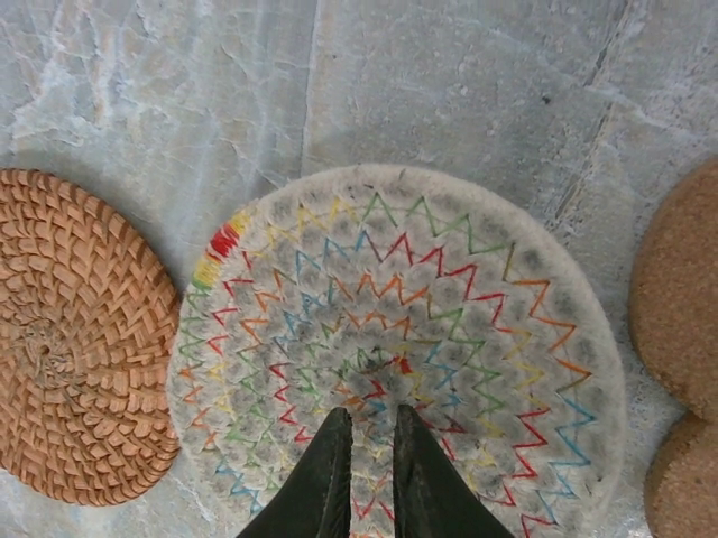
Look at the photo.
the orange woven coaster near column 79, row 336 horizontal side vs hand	Left
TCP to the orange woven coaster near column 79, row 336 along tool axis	34 mm
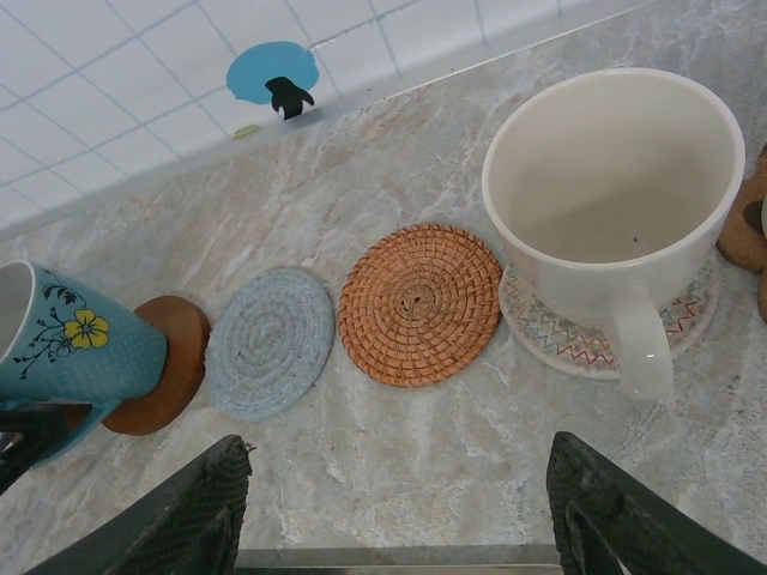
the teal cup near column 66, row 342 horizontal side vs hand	Left
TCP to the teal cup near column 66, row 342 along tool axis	154 mm
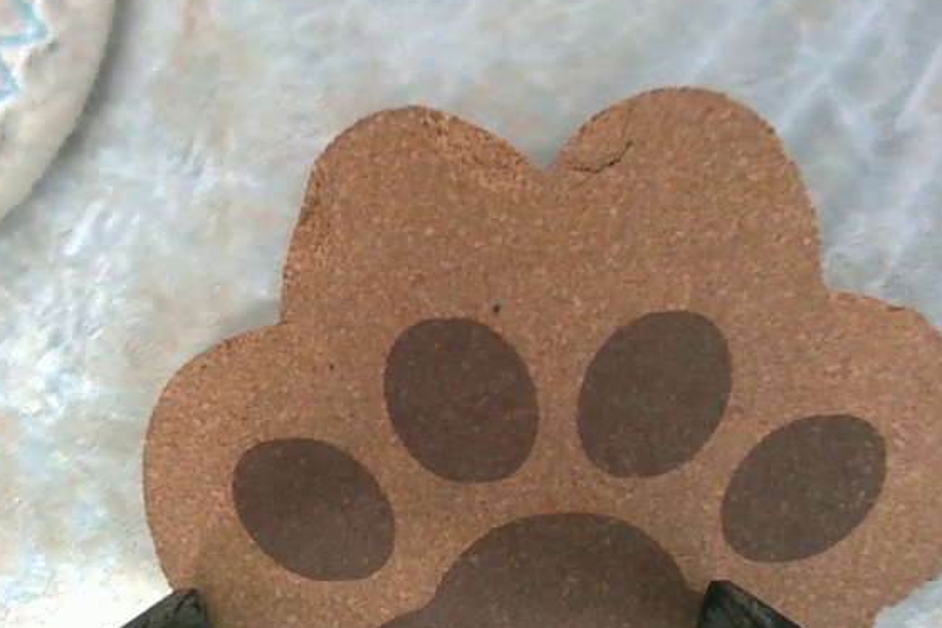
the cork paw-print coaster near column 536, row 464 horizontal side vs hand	Right
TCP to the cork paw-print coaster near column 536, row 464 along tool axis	8 mm
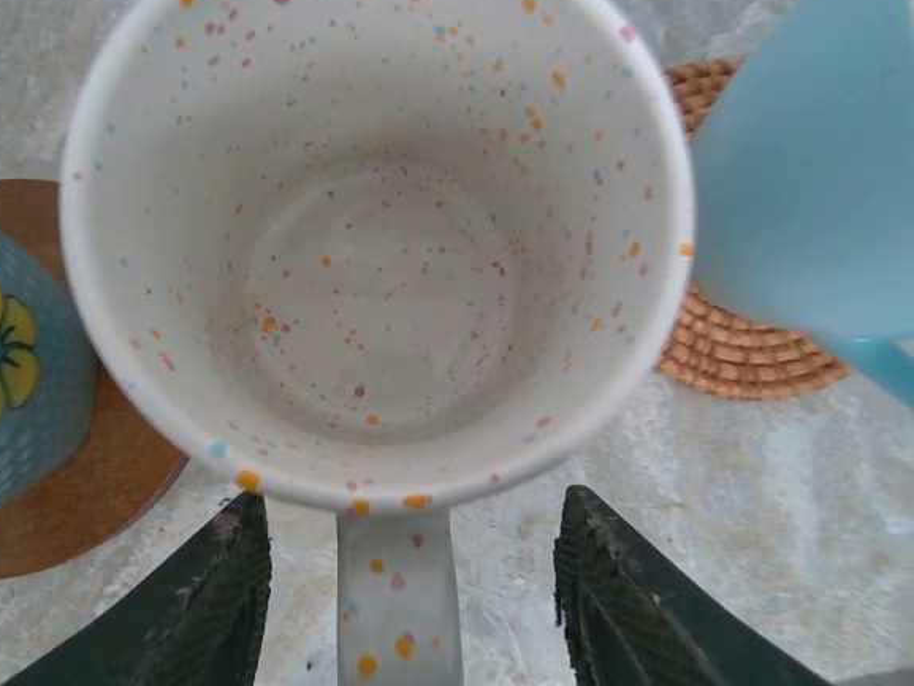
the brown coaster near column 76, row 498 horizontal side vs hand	Left
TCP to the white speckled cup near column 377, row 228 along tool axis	87 mm
